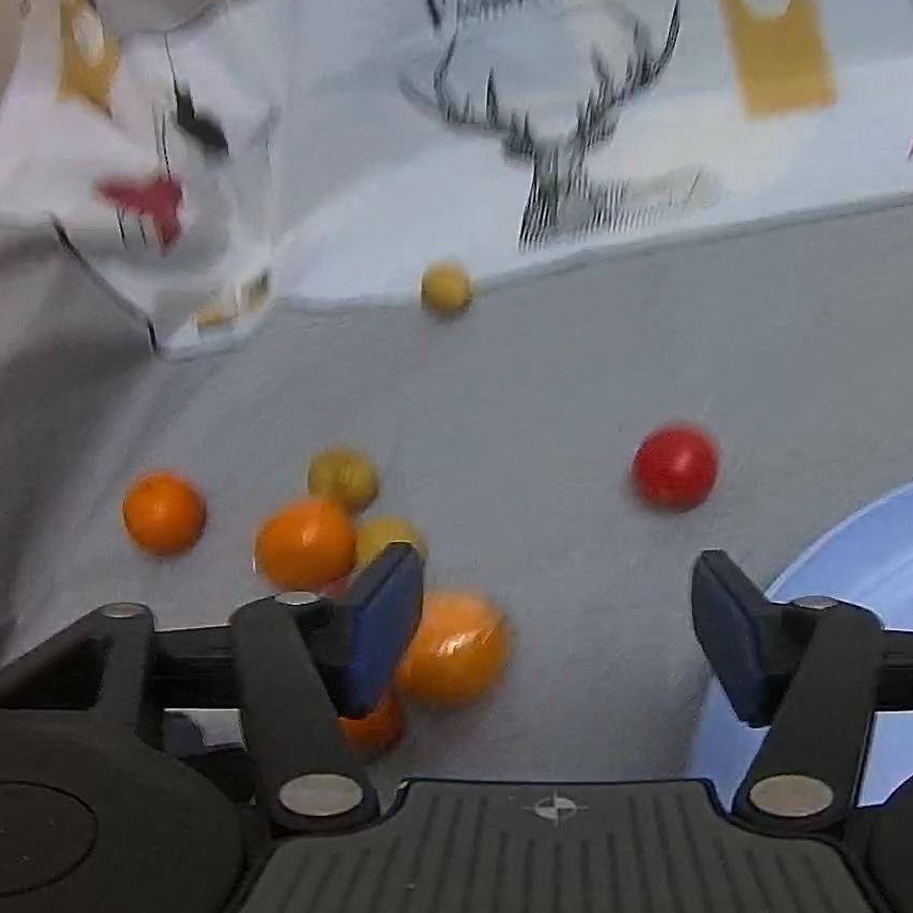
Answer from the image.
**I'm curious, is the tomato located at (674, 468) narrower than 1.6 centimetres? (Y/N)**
N

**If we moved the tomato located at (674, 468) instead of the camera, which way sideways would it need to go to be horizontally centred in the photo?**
left

